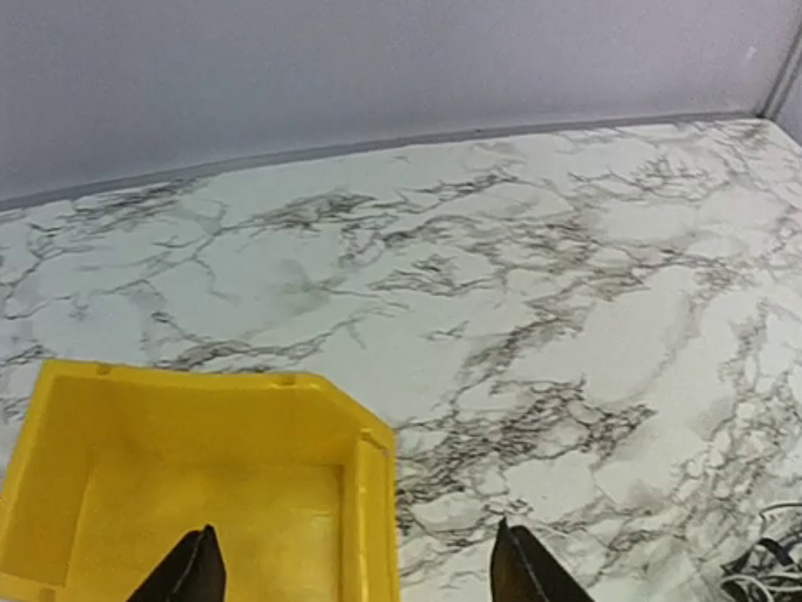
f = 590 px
sideways move needed to align with the bare yellow bin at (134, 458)? Answer: Left by 0.124 m
